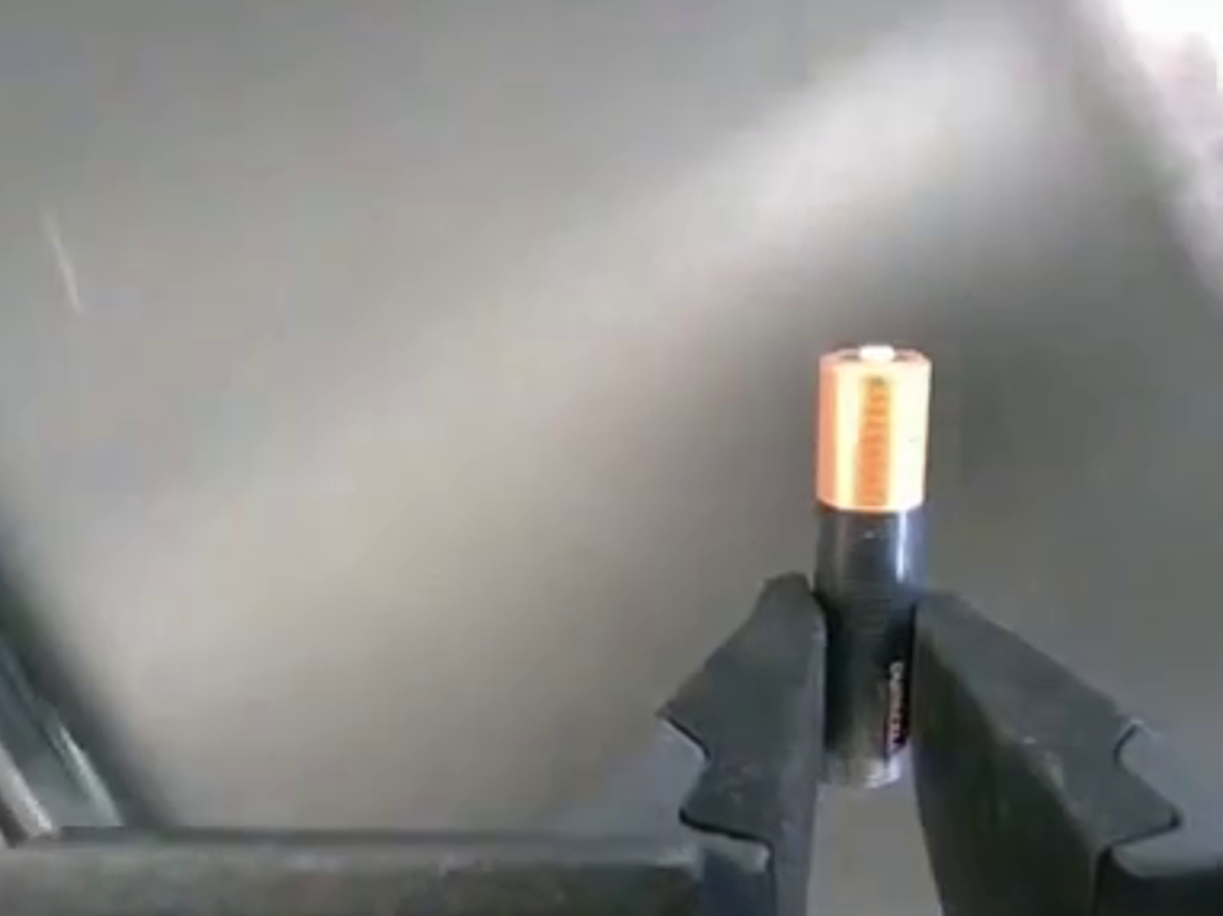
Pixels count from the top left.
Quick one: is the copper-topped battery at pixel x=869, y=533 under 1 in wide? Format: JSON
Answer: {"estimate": true}
